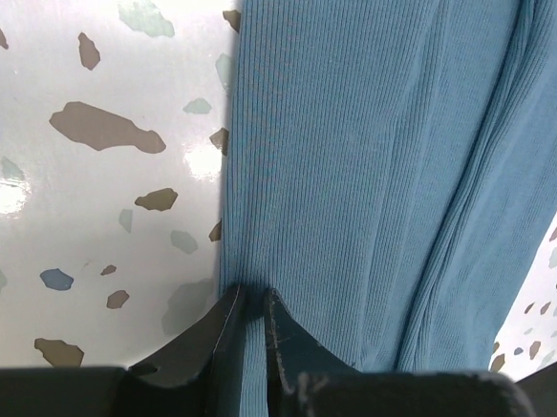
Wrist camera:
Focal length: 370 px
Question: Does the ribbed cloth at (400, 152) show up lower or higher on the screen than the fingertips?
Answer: Higher.

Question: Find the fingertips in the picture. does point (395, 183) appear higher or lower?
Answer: Higher.

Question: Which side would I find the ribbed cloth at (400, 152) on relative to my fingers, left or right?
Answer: Right.

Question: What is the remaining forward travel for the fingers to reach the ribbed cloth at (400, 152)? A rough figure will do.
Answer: 5cm.

